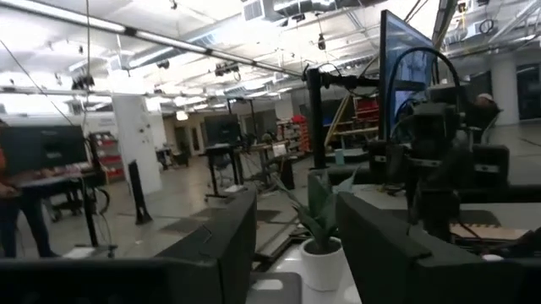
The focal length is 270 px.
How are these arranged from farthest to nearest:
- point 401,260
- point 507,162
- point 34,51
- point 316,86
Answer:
point 34,51 → point 316,86 → point 507,162 → point 401,260

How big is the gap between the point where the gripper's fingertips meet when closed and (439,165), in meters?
0.358

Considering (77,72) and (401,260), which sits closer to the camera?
(401,260)

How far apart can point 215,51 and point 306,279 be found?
490.0 centimetres

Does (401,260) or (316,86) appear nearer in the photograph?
(401,260)

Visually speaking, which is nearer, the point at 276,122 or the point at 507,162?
the point at 507,162

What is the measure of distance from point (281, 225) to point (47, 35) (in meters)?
4.173

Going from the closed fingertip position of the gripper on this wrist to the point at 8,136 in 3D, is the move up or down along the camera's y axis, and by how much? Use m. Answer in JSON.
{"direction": "up", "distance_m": 0.174}

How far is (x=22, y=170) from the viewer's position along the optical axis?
2.388 metres

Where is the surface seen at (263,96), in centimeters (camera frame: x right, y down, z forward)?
(-18.8, -113.0, 535.5)

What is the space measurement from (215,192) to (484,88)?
4.872 metres

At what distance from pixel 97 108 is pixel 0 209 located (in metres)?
2.697

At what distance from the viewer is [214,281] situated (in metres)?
0.054

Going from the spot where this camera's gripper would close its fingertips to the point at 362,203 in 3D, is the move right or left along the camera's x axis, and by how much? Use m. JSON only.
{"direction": "right", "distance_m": 0.020}

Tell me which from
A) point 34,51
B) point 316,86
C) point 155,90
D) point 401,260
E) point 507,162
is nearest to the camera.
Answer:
point 401,260

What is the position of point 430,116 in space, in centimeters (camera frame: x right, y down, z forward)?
(22.9, -5.5, 39.5)

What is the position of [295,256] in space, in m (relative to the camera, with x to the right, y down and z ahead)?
(0.057, 0.259, 0.696)

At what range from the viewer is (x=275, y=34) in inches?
198.56

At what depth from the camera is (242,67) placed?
5.382 metres

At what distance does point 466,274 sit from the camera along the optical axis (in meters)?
0.044

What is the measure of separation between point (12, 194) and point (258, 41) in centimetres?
414.3

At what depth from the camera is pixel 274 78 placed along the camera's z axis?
539.5cm

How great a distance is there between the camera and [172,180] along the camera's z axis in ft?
18.972

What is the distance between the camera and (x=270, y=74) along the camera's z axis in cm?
540.4

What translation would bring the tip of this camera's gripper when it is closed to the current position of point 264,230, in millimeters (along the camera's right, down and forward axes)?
(-109, 843, 2978)

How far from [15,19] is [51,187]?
239.7cm

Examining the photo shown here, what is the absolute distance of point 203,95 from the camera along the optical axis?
550.6 centimetres
